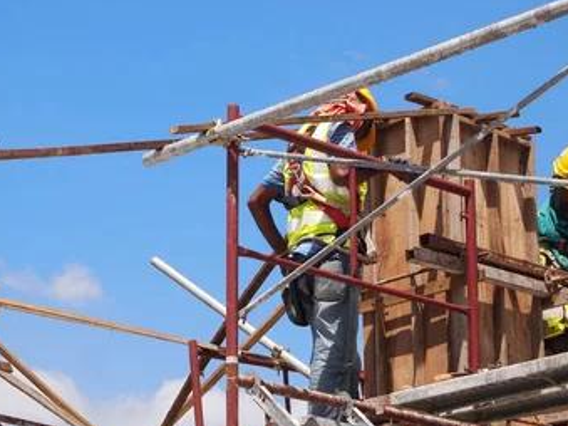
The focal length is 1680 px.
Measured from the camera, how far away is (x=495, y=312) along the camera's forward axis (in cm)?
1191

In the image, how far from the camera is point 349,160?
9666mm

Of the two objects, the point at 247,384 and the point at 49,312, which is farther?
the point at 49,312

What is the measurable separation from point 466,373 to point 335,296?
1.02 metres

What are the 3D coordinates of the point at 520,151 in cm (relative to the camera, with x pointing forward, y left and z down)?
(1299, -182, -47)

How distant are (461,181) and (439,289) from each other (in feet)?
3.04

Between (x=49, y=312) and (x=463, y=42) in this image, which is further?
(x=49, y=312)

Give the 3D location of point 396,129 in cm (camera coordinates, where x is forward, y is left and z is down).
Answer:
(1247, -83, -61)

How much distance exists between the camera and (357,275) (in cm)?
1012

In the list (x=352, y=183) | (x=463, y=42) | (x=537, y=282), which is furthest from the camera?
(x=537, y=282)

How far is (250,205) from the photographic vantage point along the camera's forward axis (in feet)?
36.9

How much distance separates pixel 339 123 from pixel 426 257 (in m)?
1.10

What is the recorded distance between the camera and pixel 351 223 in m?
10.1

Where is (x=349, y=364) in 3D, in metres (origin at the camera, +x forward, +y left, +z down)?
(10.15, -0.39, 0.91)

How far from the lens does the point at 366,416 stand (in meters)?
9.78

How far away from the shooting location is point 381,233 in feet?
40.1

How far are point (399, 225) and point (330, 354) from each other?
223 centimetres

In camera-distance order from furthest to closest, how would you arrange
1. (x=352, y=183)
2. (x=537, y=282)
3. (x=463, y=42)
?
(x=537, y=282)
(x=352, y=183)
(x=463, y=42)

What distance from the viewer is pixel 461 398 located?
9841 mm

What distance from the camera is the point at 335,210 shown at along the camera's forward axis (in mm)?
10567

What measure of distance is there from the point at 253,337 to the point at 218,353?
1904 millimetres

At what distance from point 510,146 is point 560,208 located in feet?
2.01

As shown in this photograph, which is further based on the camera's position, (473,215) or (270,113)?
(473,215)
